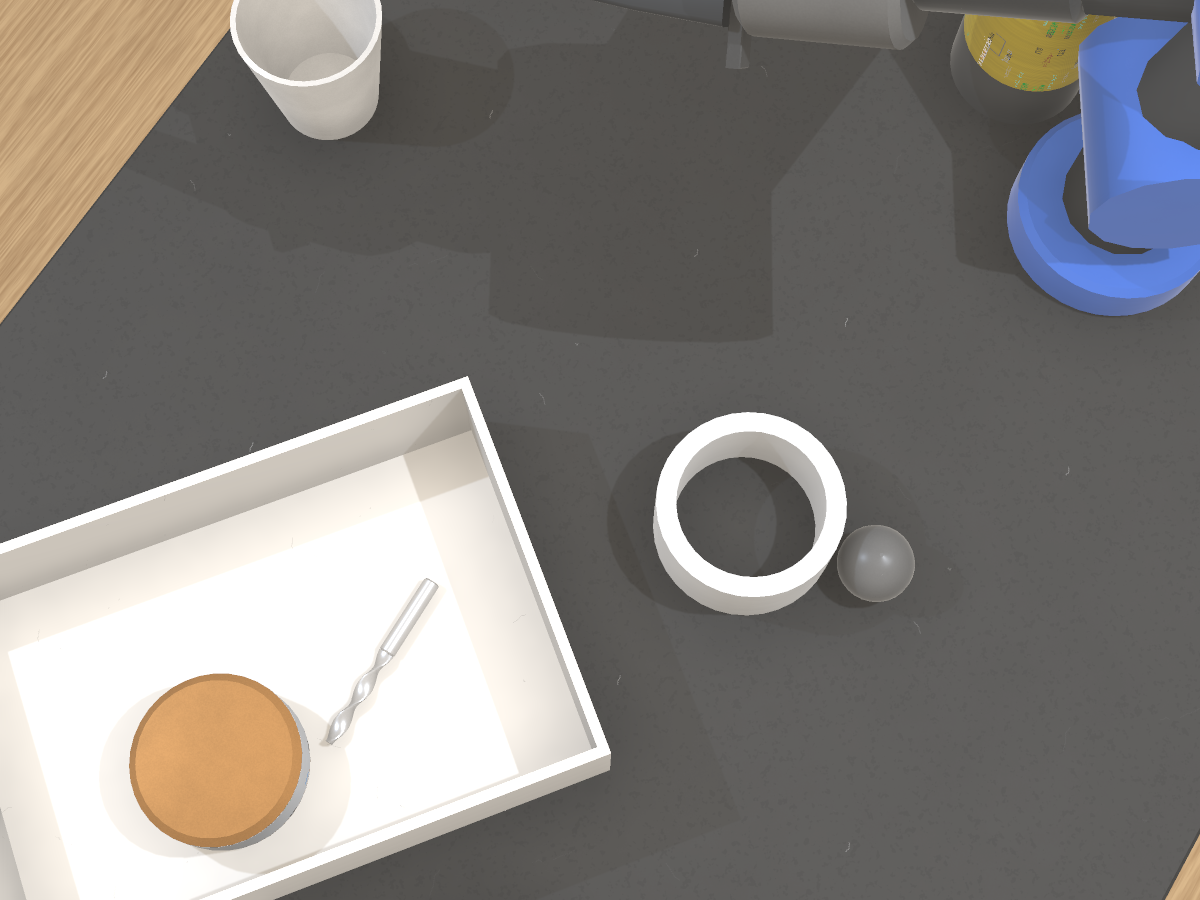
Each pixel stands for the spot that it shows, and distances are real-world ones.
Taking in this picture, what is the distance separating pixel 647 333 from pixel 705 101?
0.474 ft

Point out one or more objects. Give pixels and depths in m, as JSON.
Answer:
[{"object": "ball", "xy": [875, 563], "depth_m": 0.898}, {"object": "cup", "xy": [311, 55], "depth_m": 1.015}]

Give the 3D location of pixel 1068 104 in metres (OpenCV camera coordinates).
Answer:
(0.267, -0.197, 1.012)

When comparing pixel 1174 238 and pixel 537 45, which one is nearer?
pixel 1174 238

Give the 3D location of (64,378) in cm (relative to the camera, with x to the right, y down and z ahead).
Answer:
(-29.1, -3.9, 96.6)

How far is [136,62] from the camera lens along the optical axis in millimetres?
1920

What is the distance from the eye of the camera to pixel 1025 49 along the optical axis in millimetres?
933

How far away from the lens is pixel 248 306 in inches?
38.50

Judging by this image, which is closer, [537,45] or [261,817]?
[261,817]

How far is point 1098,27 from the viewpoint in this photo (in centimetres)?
87.4

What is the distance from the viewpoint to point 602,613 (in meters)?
0.931

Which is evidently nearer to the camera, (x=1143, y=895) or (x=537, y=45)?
(x=1143, y=895)

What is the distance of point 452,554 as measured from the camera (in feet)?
3.072

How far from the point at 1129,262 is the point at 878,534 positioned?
20.5 cm

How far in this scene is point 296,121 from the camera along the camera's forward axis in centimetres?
98.4

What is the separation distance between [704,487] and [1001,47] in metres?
0.282

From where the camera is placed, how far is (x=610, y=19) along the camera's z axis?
1027mm

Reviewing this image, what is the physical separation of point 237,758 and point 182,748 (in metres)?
0.028
